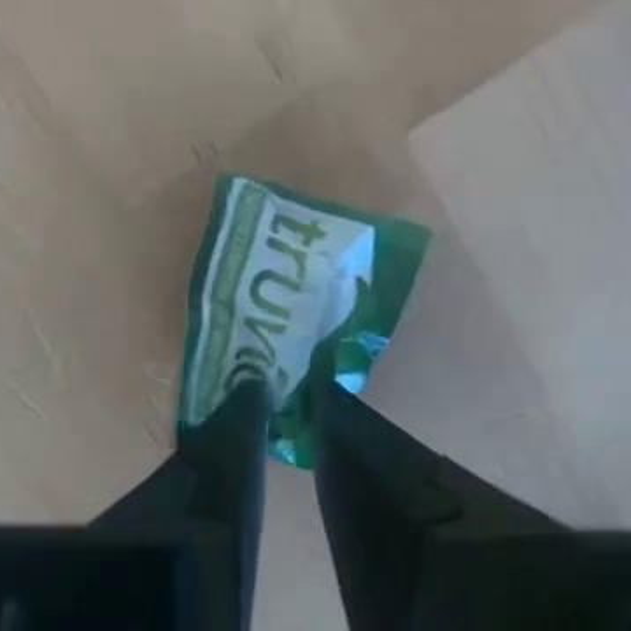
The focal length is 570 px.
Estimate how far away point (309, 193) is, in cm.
9.2
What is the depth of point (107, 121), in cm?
8.9
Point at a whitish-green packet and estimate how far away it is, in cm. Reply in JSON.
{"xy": [307, 263], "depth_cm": 8.6}
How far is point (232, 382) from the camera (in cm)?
9.3
